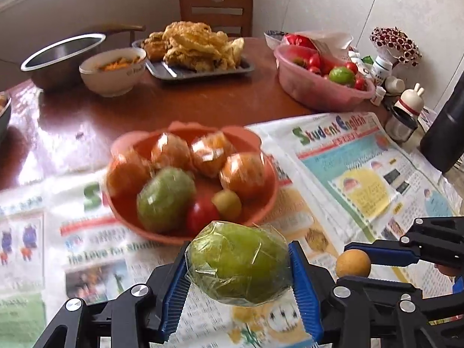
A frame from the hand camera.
Comparing how far the white bowl at (112,73) and the orange plate at (262,211) are from the camera, the farther is the white bowl.
The wrapped green fruit at (165,200) is roughly four centimetres across.
The depth at the wrapped green fruit at (165,200) is sixteen centimetres.
